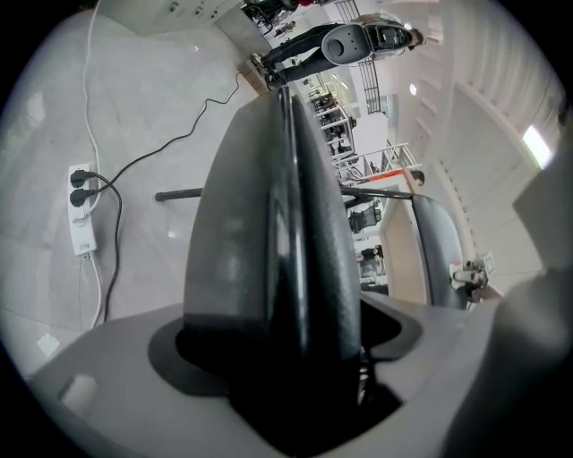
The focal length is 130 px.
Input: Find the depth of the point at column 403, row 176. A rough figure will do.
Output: 0.47 metres.
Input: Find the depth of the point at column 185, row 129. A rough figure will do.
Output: 0.36 metres.
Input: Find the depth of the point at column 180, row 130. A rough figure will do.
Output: 0.34 metres.
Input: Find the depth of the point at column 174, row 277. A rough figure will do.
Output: 0.29 metres.
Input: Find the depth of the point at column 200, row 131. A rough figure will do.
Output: 0.42 metres.
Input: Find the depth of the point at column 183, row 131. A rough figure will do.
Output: 0.36 metres.
